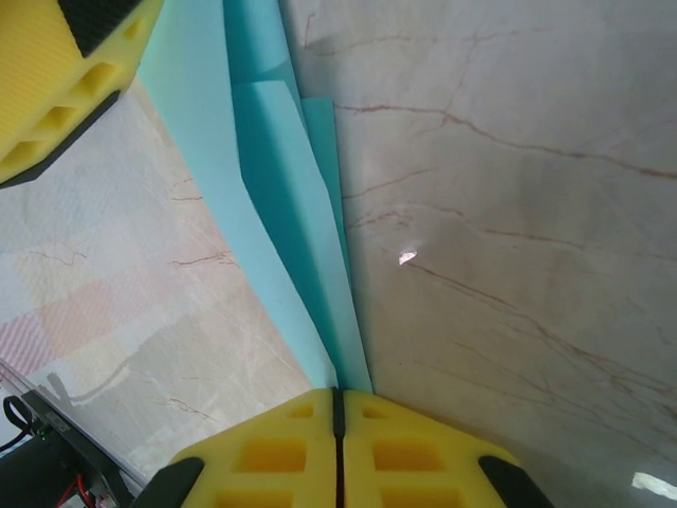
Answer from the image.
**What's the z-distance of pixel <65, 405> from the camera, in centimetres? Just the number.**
33.6

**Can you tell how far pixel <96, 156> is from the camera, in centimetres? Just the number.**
12.2

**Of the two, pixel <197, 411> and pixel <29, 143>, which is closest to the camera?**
pixel <29, 143>

